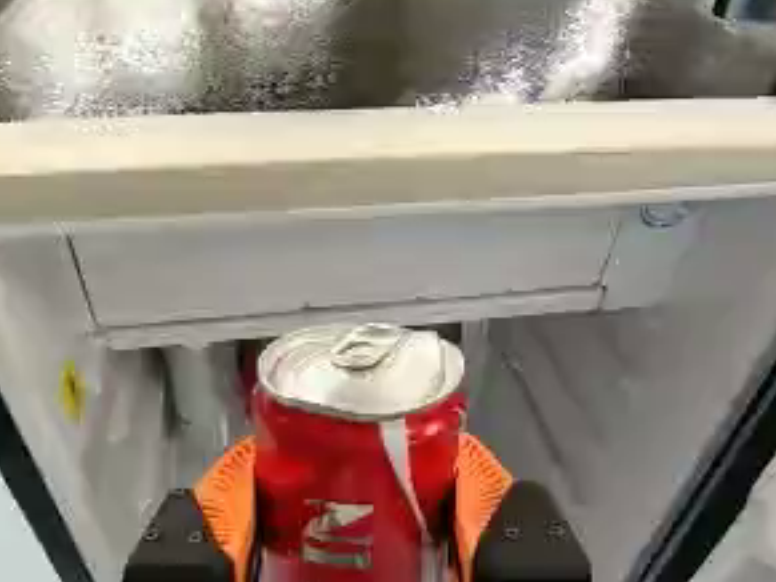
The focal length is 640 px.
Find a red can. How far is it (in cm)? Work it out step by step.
Position in the image: (358, 407)
Edge pixels: (260, 513), (438, 513)
Span in the image = 438 − 260 = 178 px
Real span ≈ 4.6 cm
Depth = focal length × real span ÷ span in the image = 640 × 4.6 ÷ 178 = 16.5 cm
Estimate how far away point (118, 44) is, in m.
0.337
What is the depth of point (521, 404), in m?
0.688
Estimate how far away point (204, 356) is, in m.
0.538
